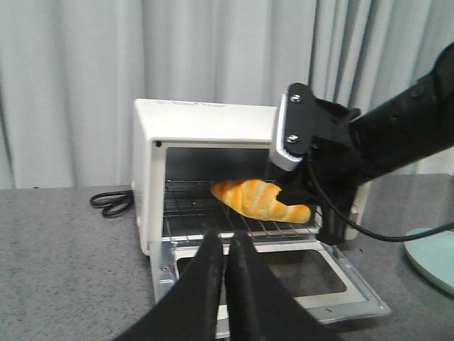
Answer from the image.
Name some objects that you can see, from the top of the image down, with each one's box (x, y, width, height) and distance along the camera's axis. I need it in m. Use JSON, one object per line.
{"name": "white toaster oven", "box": [132, 99, 258, 224], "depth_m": 0.465}
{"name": "black power cord", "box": [89, 190, 45, 28], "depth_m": 0.644}
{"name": "light green plate", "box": [404, 229, 50, 66], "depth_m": 0.600}

